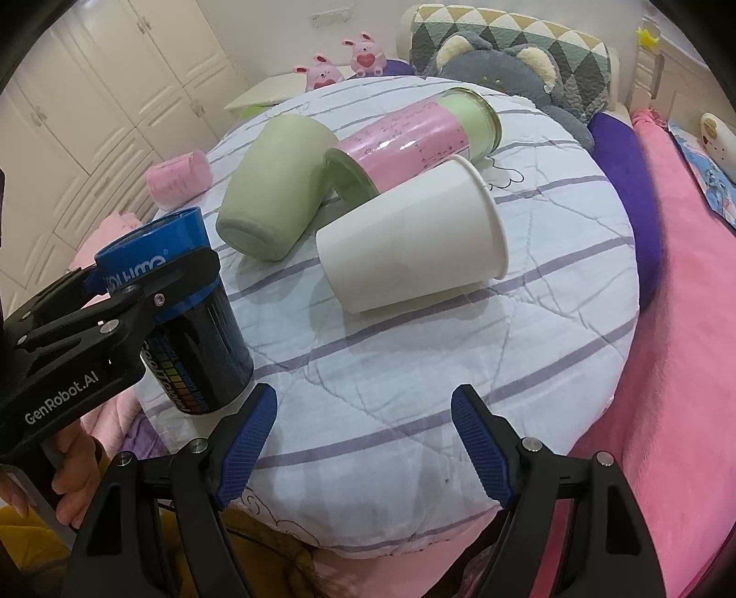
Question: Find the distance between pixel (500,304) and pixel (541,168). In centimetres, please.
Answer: Close to 15.0 centimetres.

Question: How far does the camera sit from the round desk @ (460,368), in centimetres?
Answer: Estimated at 14.5 centimetres.

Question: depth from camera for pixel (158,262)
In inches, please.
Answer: Close to 3.9 inches.

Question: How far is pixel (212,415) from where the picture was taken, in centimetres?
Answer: It's 16.5 centimetres away.

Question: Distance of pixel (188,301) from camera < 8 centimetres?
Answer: no

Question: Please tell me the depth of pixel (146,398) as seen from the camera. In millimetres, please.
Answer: 185 millimetres, roughly.

